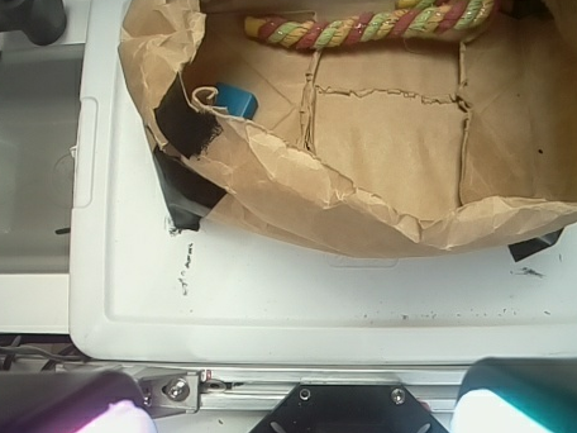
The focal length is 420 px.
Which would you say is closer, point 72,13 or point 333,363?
point 333,363

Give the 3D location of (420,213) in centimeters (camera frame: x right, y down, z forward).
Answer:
(8.9, -0.2, 28.1)

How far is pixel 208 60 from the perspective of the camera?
306 mm

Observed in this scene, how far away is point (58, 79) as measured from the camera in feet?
1.065

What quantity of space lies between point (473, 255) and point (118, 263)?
0.806ft

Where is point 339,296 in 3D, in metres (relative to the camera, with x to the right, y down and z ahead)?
(0.035, 0.054, 0.279)

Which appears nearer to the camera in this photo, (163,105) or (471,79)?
(163,105)

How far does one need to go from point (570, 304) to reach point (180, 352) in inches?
10.59

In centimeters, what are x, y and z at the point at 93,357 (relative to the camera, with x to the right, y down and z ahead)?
(-13.7, 9.8, 28.0)

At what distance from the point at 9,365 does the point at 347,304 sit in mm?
250

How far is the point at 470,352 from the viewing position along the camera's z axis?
0.885ft

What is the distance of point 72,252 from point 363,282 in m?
0.205

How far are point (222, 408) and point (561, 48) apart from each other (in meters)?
0.335

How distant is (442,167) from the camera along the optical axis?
0.943ft

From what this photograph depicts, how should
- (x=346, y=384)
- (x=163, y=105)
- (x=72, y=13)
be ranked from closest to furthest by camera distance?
(x=163, y=105) < (x=346, y=384) < (x=72, y=13)

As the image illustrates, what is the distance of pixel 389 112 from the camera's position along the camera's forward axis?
0.971ft

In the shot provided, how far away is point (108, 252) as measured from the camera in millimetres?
290

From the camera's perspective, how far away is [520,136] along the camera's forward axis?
292mm

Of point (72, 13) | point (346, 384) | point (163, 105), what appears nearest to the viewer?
point (163, 105)

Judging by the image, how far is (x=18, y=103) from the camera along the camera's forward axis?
0.324 m

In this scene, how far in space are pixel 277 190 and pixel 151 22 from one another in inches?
4.33

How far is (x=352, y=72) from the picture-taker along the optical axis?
0.302 meters
